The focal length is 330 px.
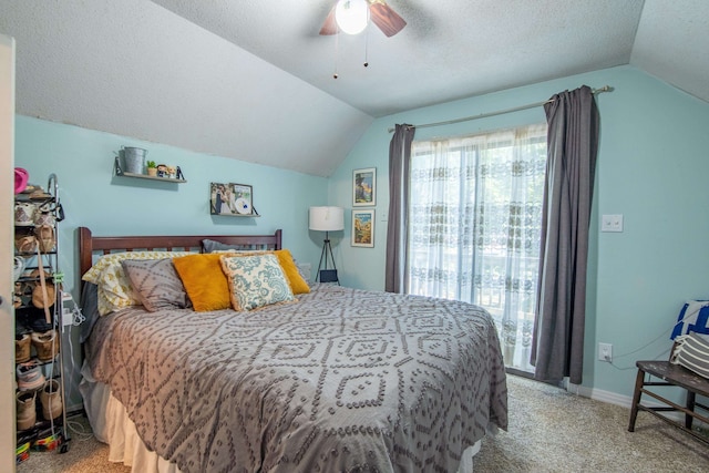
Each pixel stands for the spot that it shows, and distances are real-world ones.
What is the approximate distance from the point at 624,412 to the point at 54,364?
387 cm

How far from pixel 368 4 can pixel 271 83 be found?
52.2 inches

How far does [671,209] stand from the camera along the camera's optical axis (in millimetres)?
2275

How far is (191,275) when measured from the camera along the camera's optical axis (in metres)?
2.13

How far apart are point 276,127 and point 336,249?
1.64 m

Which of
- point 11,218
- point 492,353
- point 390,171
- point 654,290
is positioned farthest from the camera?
point 390,171

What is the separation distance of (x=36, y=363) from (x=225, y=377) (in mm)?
1385

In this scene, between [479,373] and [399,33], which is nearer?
[479,373]

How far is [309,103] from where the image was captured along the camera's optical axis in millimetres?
3059

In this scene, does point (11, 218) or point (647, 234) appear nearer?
point (11, 218)

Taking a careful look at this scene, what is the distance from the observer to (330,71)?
260 cm

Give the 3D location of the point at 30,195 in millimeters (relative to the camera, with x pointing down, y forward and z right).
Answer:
(-219, 1740, -1734)

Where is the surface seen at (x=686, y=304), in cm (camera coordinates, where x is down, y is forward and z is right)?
(45, 219, 223)

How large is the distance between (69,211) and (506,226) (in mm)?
3300

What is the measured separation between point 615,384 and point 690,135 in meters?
1.85

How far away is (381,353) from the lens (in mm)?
1330

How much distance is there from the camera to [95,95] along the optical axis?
211 cm

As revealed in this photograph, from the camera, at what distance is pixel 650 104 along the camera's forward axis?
233 centimetres

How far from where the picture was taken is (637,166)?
2.38 m

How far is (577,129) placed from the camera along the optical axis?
2.51 m

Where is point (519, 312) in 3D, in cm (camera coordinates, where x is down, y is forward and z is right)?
(66, 281, 142)

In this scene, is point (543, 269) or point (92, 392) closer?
point (92, 392)

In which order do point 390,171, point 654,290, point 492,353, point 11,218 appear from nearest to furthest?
point 11,218, point 492,353, point 654,290, point 390,171
